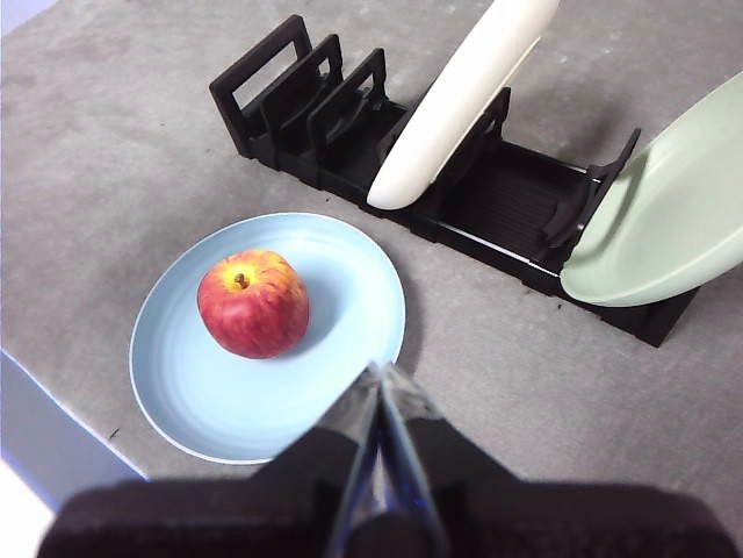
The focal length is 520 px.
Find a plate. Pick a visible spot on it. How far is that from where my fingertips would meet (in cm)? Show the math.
Where the fingertips would meet: at (380, 378), depth ≈ 13.4 cm
Plate: at (338, 302), depth ≈ 40.0 cm
Ahead = object depth - fingertip depth = 40.0 - 13.4 = 26.6 cm
Right of the fingertips ≈ -3.2 cm
Down from the fingertips ≈ -0.7 cm
Distance = √(ahead² + right² + down²) = √(26.6² + (-3.2)² + (-0.7)²) = 26.8 cm
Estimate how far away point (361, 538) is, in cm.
8.7
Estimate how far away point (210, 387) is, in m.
0.368
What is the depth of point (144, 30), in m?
0.649
